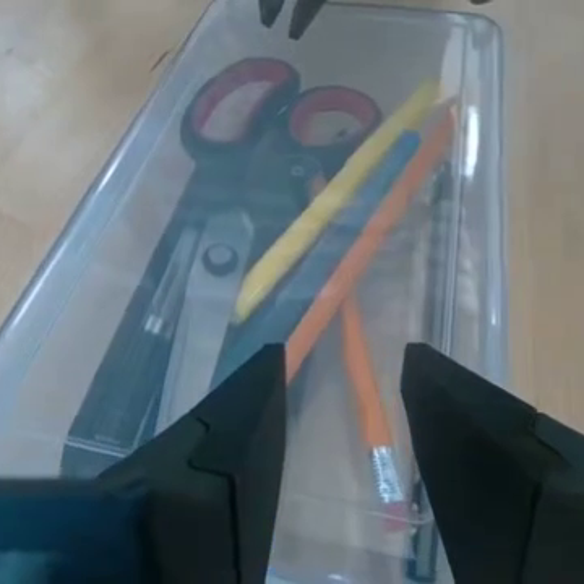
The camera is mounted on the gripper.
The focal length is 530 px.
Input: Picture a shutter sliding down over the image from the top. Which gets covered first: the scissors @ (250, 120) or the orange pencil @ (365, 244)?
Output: the scissors
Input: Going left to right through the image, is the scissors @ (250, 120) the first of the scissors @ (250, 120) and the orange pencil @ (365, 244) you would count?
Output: yes
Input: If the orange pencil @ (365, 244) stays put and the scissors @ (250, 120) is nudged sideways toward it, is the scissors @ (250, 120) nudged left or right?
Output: right
